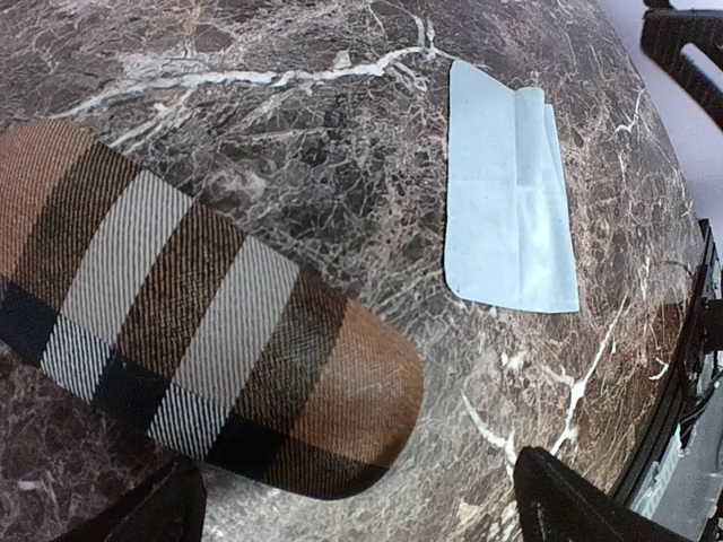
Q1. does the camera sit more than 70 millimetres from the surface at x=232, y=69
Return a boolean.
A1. true

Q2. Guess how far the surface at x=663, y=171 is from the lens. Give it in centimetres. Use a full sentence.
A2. The distance between the lens and the surface at x=663, y=171 is 33.4 centimetres.

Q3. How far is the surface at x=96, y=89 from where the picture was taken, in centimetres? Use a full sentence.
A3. Measured from the camera, the surface at x=96, y=89 is 11.1 centimetres away.

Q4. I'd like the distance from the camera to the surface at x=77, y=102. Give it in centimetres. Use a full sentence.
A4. From the lens, the surface at x=77, y=102 is about 10.8 centimetres away.

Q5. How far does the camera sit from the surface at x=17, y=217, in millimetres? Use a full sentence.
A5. The surface at x=17, y=217 sits 70 millimetres from the camera.

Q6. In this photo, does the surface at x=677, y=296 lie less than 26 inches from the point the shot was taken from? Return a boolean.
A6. true

